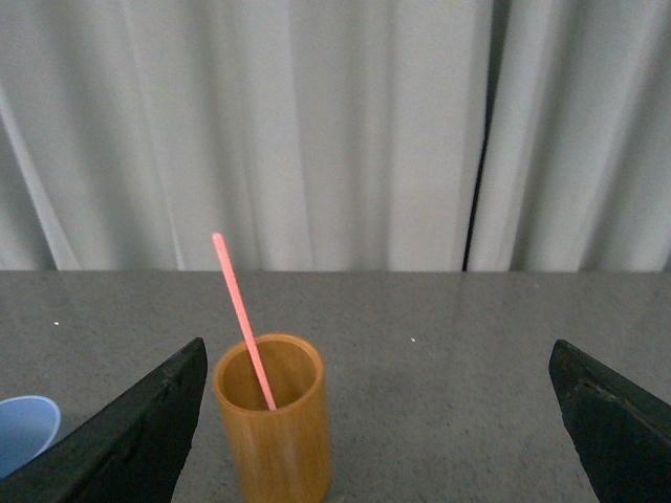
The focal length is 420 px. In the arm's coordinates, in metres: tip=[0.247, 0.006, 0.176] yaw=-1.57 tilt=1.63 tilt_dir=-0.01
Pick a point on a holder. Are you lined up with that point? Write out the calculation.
Holder: at (275, 430)
Going straight down, the gripper lands: below the image
Gap right in the image: about -0.050 m
Gap up in the image: about 0.105 m
Image right, in the arm's axes = (cos(yaw), sin(yaw)) = (cos(-1.57), sin(-1.57)) = (0.001, -1.000)
Image up, in the arm's axes = (-sin(yaw), cos(yaw)) = (1.000, 0.001)
Move = gap right * image right + gap up * image up = -0.050 * (0.001, -1.000) + 0.105 * (1.000, 0.001) = (0.105, 0.050) m
New position = tip + move = (0.247, 0.006) + (0.105, 0.050) = (0.352, 0.056) m
Distance to move = sqrt(0.105^2 + 0.050^2) = 0.116 m
Lined up (within 0.02 m)? 0.116 >= 0.02, so no
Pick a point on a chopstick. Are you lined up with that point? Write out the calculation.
Chopstick: at (242, 320)
Going straight down, the gripper lands: below the image
Gap right in the image: about -0.080 m
Gap up in the image: about 0.175 m
Image right, in the arm's axes = (cos(yaw), sin(yaw)) = (cos(-1.57), sin(-1.57)) = (0.001, -1.000)
Image up, in the arm's axes = (-sin(yaw), cos(yaw)) = (1.000, 0.001)
Move = gap right * image right + gap up * image up = -0.080 * (0.001, -1.000) + 0.175 * (1.000, 0.001) = (0.175, 0.080) m
New position = tip + move = (0.247, 0.006) + (0.175, 0.080) = (0.422, 0.086) m
Distance to move = sqrt(0.175^2 + 0.080^2) = 0.192 m
Lined up (within 0.02 m)? 0.192 >= 0.02, so no
